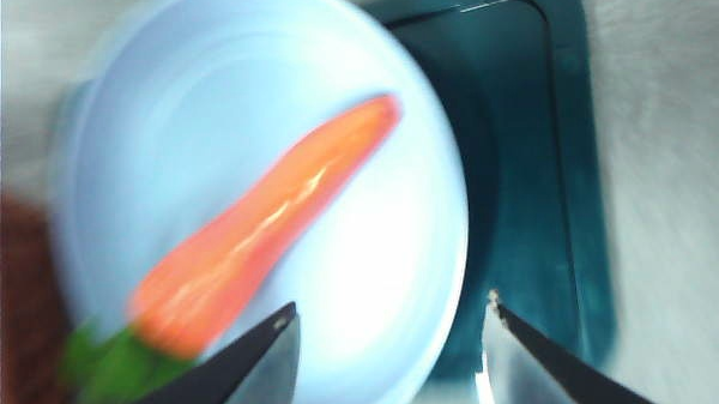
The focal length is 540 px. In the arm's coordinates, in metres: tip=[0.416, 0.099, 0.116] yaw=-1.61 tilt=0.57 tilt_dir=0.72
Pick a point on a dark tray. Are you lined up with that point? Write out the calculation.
Dark tray: at (496, 36)
Spot straight below the gripper: (468, 307)
Gap right in the picture ≈ 0.005 m
Gap up in the picture ≈ 0.095 m
Picture right, in the arm's axes = (cos(yaw), sin(yaw)) = (cos(-1.61), sin(-1.61)) = (-0.039, -0.999)
Picture up, in the arm's axes = (-sin(yaw), cos(yaw)) = (0.999, -0.039)
Move = gap right × picture right + gap up × picture up = 0.005 × (-0.039, -0.999) + 0.095 × (0.999, -0.039) = (0.095, -0.009) m
New position = tip + move = (0.416, 0.099) + (0.095, -0.009) = (0.511, 0.090) m
Distance to move = √(0.095² + (-0.009)²) = 0.095 m
Lined up (within 0.02 m)? 0.095 ≥ 0.02, so no
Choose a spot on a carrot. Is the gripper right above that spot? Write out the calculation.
Carrot: at (195, 291)
Spot straight below the gripper: (468, 307)
Gap right in the picture ≈ -0.105 m
Gap up in the picture ≈ 0.001 m
Picture right, in the arm's axes = (cos(yaw), sin(yaw)) = (cos(-1.61), sin(-1.61)) = (-0.039, -0.999)
Picture up, in the arm's axes = (-sin(yaw), cos(yaw)) = (0.999, -0.039)
Move = gap right × picture right + gap up × picture up = -0.105 × (-0.039, -0.999) + 0.001 × (0.999, -0.039) = (0.005, 0.105) m
New position = tip + move = (0.416, 0.099) + (0.005, 0.105) = (0.421, 0.204) m
Distance to move = √(0.005² + 0.105²) = 0.105 m
Lined up (within 0.02 m)? 0.105 ≥ 0.02, so no
